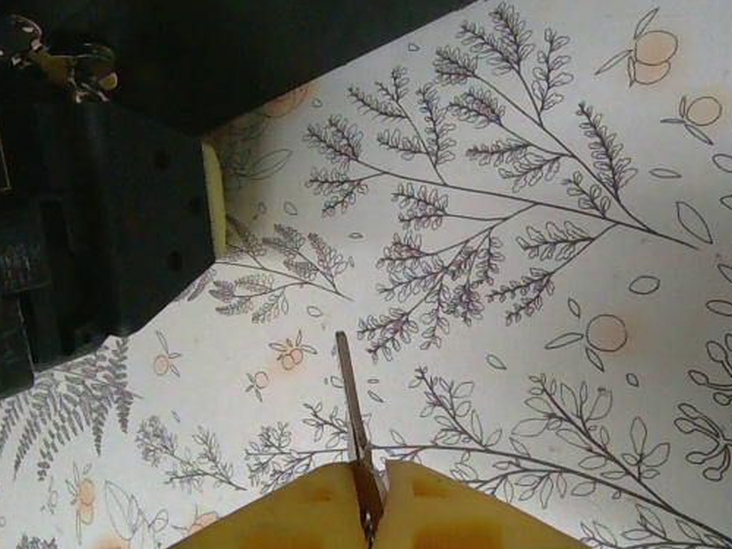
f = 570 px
distance from the box seen at <314, 3> to the padlock seen at <71, 63>:
0.068 m.
distance from the surface at <675, 346> to the surface at <684, 548>:
0.042 m.
distance from the surface at <731, 463> to the surface at <50, 441>:
0.256 m.
distance from the surface at <627, 133> to the surface at <521, 341>:
0.057 m.
the surface at <731, 463> distance from viewpoint:
0.117 m.
